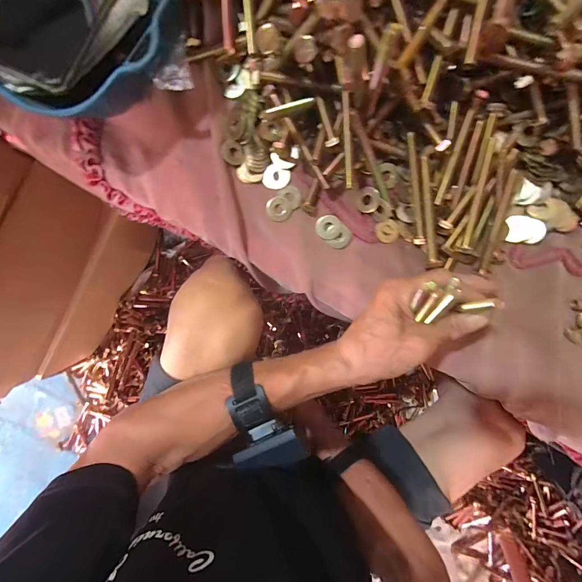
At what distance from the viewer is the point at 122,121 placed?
324mm

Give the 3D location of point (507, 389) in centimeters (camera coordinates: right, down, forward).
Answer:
(23.5, 10.7, 34.7)

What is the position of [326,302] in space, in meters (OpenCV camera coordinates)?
(0.038, 0.012, 0.344)

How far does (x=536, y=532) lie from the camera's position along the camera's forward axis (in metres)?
0.755

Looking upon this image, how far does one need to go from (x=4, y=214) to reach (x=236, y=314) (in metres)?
0.343

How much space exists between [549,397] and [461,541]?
0.752m

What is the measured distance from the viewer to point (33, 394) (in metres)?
0.800

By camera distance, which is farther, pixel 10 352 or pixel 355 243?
pixel 10 352

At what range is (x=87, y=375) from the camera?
0.786m

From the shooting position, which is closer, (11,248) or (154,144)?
(154,144)

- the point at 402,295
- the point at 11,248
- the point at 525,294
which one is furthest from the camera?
the point at 11,248

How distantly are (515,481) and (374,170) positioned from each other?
2.908 ft

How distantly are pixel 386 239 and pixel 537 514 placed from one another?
2.838 feet

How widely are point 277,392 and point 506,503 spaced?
82.6cm

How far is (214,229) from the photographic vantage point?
0.336m

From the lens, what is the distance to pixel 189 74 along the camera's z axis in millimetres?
305

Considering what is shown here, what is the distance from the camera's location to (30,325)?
54.4 centimetres

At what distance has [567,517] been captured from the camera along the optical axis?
2.342 feet

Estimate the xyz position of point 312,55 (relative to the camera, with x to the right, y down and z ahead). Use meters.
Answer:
(0.017, -0.185, 0.251)

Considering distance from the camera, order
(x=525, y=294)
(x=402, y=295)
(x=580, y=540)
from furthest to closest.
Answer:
(x=580, y=540), (x=525, y=294), (x=402, y=295)

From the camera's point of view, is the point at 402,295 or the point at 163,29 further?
the point at 163,29

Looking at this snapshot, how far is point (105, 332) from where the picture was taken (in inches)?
29.60

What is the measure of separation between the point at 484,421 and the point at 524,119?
401mm
